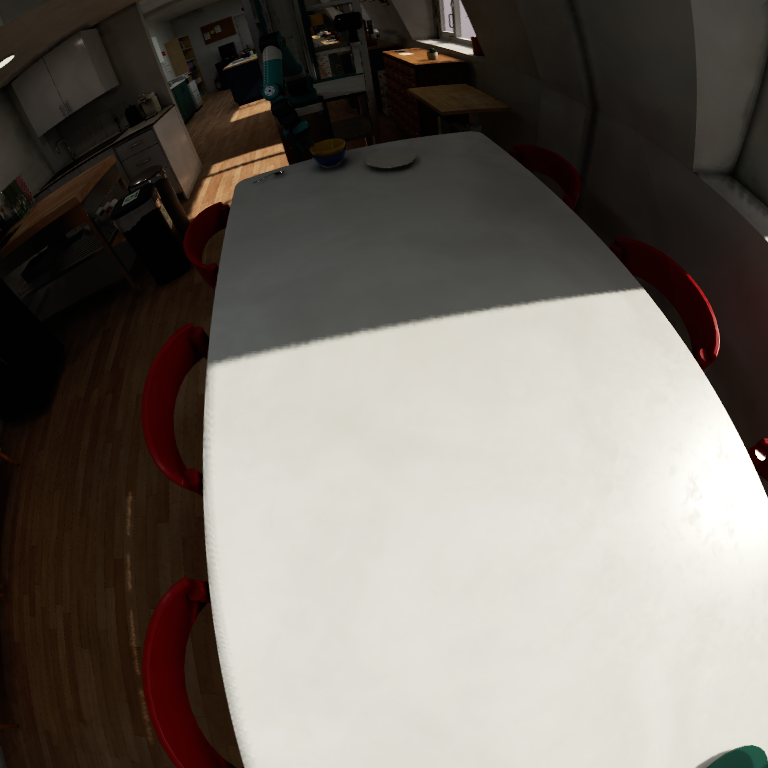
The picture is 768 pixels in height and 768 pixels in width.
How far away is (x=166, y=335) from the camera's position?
78.70 inches

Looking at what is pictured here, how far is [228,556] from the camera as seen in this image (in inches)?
22.61

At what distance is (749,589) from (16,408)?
3.53 m

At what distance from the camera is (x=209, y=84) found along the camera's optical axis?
726.5cm

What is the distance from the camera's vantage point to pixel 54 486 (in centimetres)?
152.2

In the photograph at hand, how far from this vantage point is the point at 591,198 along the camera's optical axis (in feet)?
4.87

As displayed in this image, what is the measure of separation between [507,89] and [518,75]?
186mm

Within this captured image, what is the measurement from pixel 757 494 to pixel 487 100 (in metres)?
2.33

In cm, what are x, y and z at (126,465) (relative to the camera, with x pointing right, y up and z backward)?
(-130.0, -41.1, -154.9)

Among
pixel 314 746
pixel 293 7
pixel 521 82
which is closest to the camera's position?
pixel 314 746

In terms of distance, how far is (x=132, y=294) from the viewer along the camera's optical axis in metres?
2.32

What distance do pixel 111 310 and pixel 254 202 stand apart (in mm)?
1897

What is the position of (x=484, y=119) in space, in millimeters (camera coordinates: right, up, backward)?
(743, 1955, -2218)

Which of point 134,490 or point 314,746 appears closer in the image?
point 314,746

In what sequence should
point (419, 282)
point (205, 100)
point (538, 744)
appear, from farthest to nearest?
point (205, 100), point (419, 282), point (538, 744)

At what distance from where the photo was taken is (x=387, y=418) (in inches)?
27.02

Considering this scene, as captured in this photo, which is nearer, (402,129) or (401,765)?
(401,765)

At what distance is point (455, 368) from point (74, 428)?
7.473 ft

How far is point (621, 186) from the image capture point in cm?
123.3

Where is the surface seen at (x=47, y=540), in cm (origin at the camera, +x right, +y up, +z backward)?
(-186.2, -86.6, -134.3)

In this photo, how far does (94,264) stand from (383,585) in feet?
11.08

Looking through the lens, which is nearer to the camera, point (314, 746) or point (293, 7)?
point (314, 746)

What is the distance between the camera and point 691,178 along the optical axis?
835mm
